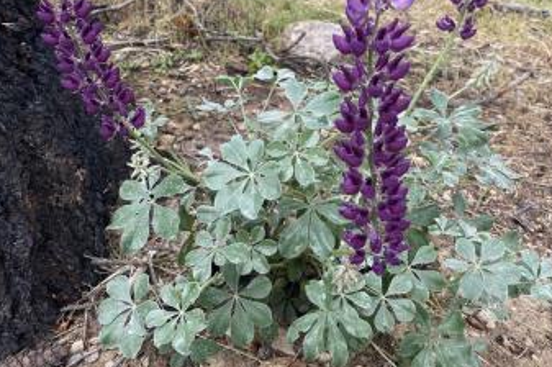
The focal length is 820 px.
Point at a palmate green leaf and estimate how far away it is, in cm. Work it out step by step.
Location: (125, 313)
Edges: (120, 353), (128, 277)
Size in the image = sqrt((128 - 120)^2 + (353 - 277)^2) = 76 px
True size: about 8.3 cm
Depth = focal length * true size / size in the image = 820 * 8.3 / 76 = 89.6 cm
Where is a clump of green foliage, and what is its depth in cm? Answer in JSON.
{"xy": [298, 244], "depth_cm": 85.6}
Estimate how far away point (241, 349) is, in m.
0.991
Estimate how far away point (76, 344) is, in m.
1.035
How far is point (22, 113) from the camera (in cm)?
102.9
